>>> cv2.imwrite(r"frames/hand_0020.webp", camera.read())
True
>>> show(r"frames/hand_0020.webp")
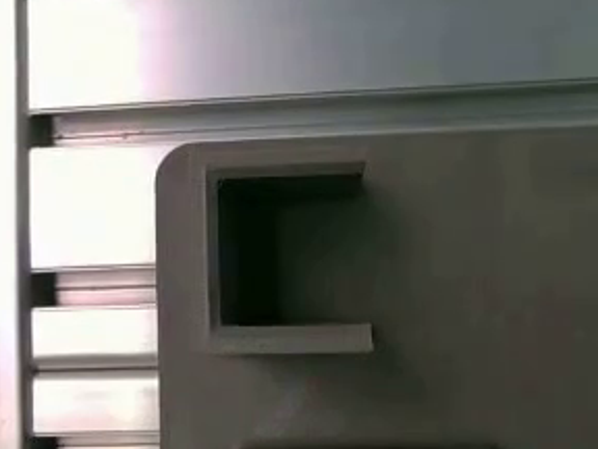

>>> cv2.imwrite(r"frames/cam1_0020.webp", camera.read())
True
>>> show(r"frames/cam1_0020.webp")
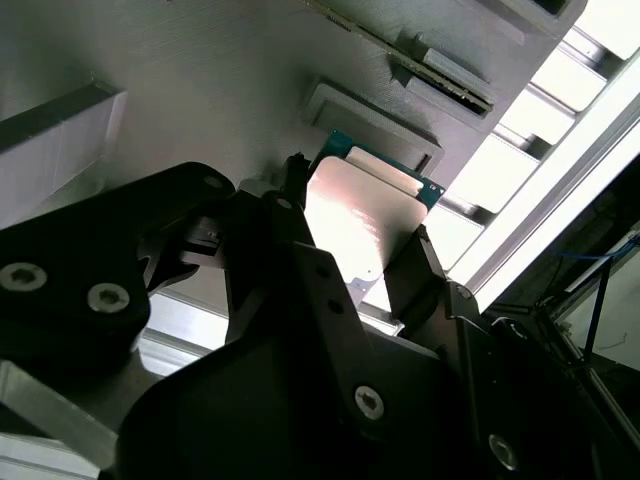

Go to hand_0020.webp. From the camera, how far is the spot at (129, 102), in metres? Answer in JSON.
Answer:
{"value_m": 0.19}
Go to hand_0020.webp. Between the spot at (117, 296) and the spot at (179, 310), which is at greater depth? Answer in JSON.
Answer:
{"value": "spot at (117, 296)"}
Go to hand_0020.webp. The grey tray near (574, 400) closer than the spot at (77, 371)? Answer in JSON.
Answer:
{"value": true}
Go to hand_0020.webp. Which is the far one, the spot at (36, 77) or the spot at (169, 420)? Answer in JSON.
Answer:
{"value": "spot at (36, 77)"}
